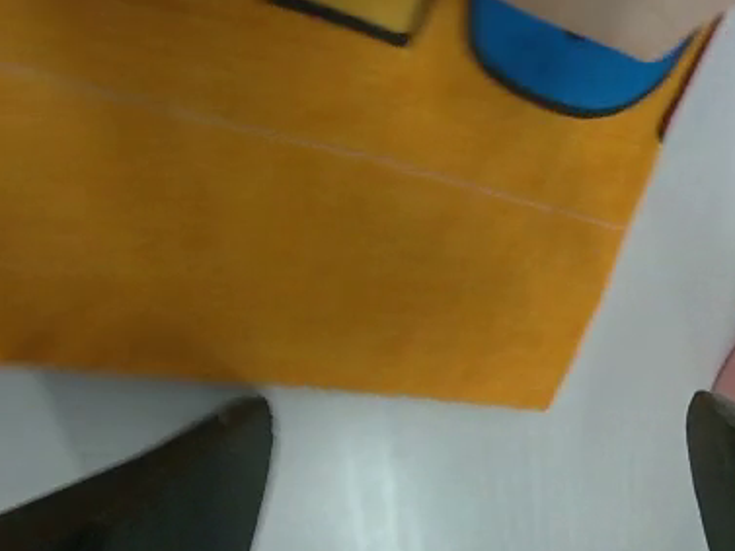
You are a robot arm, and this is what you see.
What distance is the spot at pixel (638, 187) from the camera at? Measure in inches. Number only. 6.5
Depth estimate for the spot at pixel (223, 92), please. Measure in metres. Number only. 0.118
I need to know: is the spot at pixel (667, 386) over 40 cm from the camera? no
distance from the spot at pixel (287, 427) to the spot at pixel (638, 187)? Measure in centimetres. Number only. 9.1
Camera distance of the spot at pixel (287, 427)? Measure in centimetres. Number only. 15.4
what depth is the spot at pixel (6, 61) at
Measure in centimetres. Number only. 10.5
